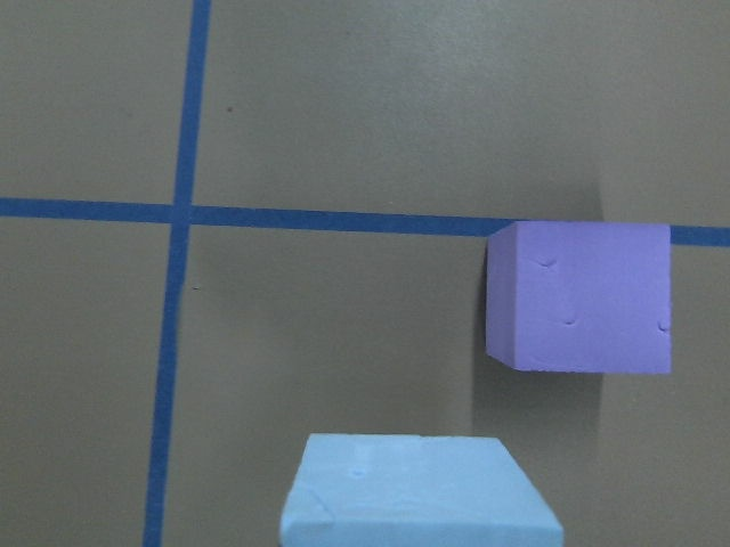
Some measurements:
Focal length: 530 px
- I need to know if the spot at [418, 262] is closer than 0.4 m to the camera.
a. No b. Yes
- b
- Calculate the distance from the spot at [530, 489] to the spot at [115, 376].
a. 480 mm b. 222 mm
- b
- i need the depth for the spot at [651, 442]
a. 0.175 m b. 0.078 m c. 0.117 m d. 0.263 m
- d
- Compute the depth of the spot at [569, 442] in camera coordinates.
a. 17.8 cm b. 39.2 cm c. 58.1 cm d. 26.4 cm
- d
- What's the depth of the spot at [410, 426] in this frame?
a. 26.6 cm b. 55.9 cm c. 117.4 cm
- a
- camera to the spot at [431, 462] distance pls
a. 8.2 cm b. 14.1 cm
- b
